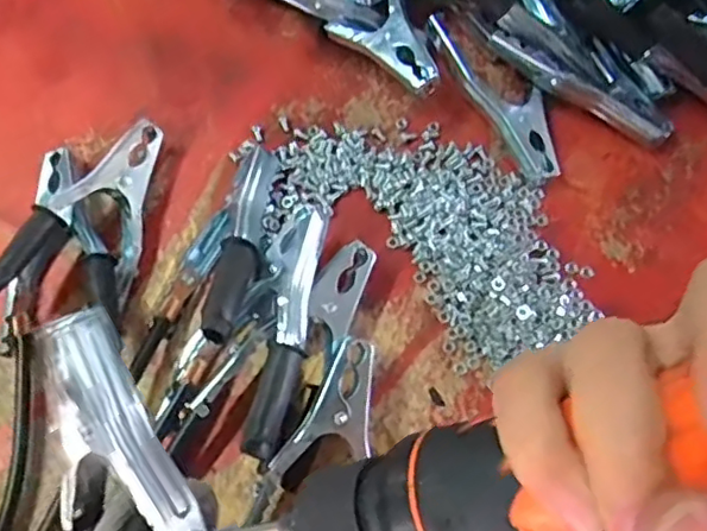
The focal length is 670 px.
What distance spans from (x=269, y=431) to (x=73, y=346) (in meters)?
0.124

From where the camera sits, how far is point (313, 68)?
0.491 meters

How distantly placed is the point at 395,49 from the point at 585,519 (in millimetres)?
367

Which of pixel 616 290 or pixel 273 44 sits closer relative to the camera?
pixel 616 290

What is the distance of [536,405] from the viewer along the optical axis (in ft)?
0.513

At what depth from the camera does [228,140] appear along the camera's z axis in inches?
18.72

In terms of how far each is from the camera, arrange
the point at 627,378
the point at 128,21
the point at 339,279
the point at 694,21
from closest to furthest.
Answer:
the point at 627,378 → the point at 339,279 → the point at 694,21 → the point at 128,21

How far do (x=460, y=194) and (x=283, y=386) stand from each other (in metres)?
0.183

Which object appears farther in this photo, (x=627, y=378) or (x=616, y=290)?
(x=616, y=290)

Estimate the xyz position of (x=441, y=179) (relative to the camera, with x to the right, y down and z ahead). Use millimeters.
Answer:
(60, -58, 454)

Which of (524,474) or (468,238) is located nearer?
(524,474)

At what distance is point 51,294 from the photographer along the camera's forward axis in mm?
444

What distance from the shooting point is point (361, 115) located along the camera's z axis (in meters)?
0.481

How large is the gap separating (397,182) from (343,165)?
39 millimetres

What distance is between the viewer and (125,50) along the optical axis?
0.507 meters

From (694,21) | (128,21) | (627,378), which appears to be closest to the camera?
(627,378)

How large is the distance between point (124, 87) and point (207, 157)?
92 mm

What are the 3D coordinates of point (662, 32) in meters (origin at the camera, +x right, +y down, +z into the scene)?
(0.204, -0.153, 0.435)

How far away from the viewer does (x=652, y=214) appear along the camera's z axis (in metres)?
0.450

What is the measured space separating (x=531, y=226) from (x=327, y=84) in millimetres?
179

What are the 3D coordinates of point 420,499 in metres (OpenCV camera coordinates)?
(0.017, 0.061, 0.175)

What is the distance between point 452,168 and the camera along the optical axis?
0.459 metres

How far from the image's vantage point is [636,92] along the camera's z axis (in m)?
0.460
